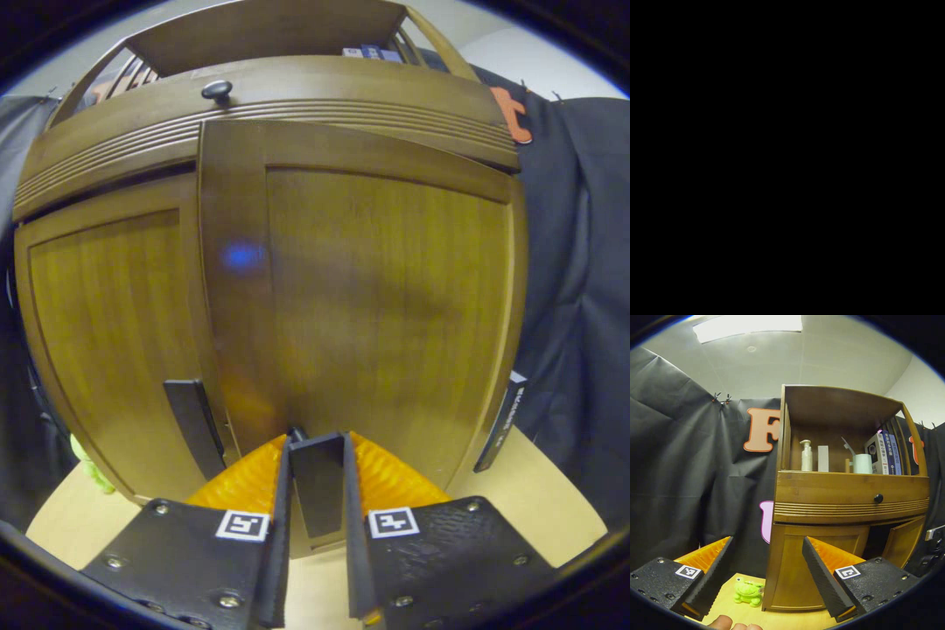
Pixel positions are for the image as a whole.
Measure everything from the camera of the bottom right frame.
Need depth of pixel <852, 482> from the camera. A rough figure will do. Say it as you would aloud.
Three hundred twenty-two millimetres
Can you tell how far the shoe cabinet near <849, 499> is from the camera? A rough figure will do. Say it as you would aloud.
Three hundred sixteen millimetres
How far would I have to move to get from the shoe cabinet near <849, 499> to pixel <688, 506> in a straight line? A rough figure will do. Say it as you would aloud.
Five hundred sixty-two millimetres
